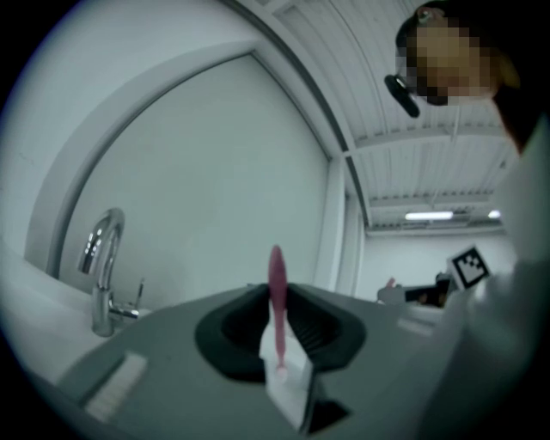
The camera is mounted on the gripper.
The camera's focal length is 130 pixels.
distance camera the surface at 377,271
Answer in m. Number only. 2.94
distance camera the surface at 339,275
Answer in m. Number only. 1.81
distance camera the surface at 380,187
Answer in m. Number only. 2.19
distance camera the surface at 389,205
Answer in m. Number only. 2.32
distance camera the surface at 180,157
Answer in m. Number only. 0.37
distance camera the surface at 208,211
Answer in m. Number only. 0.46
